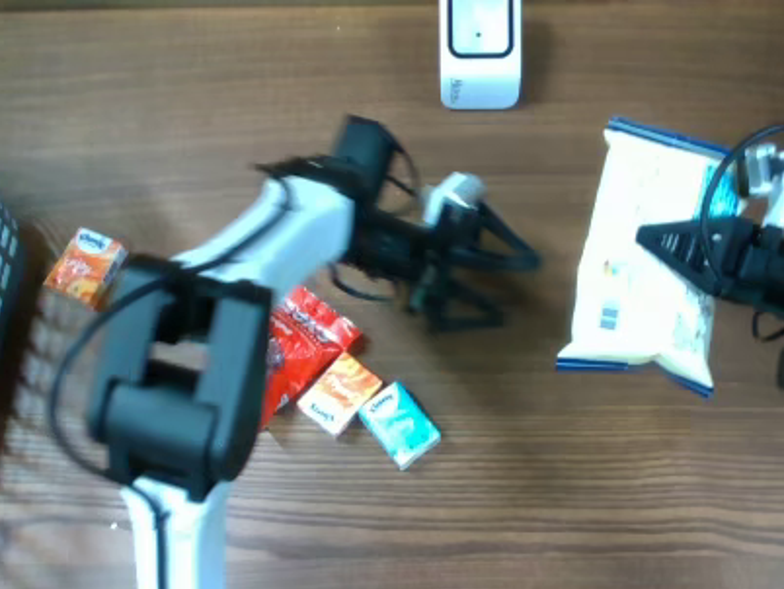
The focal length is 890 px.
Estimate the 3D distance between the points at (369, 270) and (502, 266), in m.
0.121
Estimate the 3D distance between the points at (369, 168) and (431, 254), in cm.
9.5
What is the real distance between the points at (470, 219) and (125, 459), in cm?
35.4
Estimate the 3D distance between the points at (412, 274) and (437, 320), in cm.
7.1
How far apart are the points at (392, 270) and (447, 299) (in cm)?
8.7
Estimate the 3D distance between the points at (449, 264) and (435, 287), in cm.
3.9
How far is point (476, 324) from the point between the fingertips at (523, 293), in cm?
5.8
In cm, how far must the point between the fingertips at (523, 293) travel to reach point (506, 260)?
6.6
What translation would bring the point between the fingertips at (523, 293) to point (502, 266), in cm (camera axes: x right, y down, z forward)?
-2.4, -2.0, -6.0
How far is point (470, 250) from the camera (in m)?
0.746
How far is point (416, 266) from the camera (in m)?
0.787
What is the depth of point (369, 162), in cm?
77.9
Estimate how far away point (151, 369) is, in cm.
54.8
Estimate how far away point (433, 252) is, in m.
0.758
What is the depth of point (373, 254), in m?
0.785
